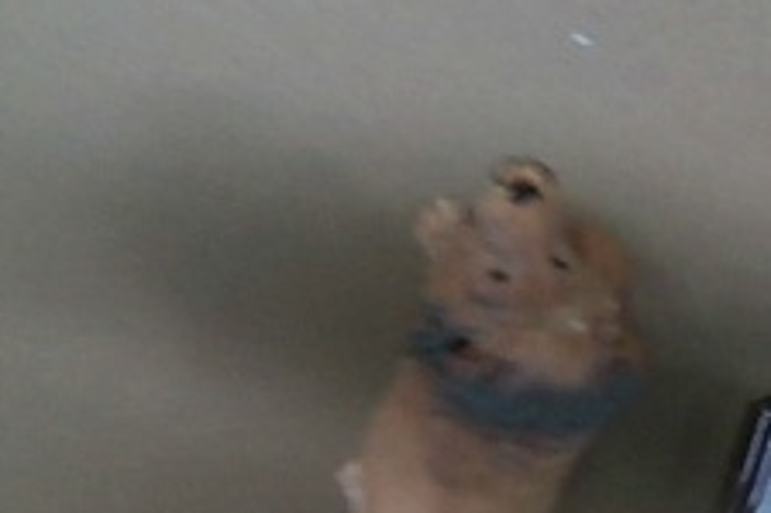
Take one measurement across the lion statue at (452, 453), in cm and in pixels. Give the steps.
Actual size ≈ 3.2 cm
Endpoints: (367, 427), (561, 487)
Size in the image = √((561 − 367)² + (487 − 427)²) = 203 px
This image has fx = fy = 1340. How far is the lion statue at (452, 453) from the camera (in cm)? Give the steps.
Depth = focal length × actual size / size in the image = 1340 × 3.2 / 203 = 21.1 cm
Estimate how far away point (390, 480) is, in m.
0.204
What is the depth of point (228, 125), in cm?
23.2
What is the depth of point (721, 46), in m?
0.236
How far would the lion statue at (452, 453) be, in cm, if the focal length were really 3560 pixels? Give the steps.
Depth = focal length × actual size / size in the image = 3560 × 3.2 / 203 = 56.1 cm
